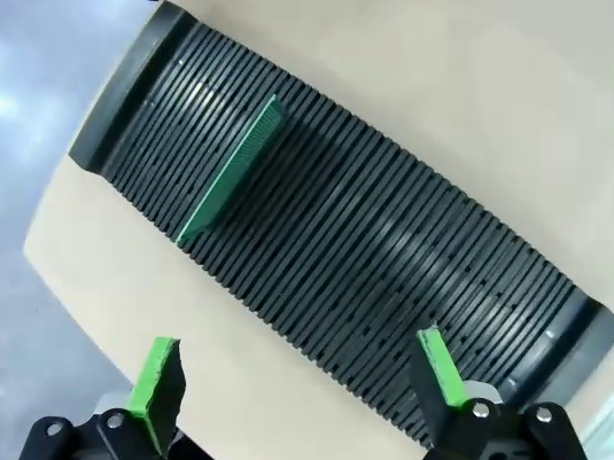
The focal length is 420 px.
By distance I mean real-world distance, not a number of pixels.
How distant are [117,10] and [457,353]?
1.72 metres

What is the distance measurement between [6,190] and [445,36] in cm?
193.2

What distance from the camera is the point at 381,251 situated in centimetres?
31.3

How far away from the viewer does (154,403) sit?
0.10m

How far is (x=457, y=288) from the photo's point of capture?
298 millimetres

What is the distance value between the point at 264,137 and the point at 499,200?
0.644 ft

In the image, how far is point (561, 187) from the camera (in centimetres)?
29.8

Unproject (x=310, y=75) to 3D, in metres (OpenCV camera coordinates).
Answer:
(0.003, -0.136, 0.349)

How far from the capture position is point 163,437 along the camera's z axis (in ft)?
0.34

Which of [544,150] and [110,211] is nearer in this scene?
[544,150]

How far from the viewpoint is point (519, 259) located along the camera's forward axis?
0.937 ft

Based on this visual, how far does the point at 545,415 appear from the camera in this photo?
0.09 meters

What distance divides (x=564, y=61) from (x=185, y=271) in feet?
1.28

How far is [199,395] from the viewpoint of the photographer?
367mm

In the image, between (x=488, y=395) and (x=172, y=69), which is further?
(x=172, y=69)

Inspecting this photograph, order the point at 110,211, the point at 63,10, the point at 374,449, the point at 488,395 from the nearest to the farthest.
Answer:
the point at 488,395, the point at 374,449, the point at 110,211, the point at 63,10

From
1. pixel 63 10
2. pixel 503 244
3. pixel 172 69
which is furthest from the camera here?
pixel 63 10

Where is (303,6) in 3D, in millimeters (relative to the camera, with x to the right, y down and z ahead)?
(-3, -208, 350)

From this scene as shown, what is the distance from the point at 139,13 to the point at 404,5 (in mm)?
1426

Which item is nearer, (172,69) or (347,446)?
(347,446)

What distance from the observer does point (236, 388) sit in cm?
35.3

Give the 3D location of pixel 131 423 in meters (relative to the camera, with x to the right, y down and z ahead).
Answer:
(-0.043, 0.048, 0.089)

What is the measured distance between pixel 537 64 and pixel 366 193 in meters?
0.19
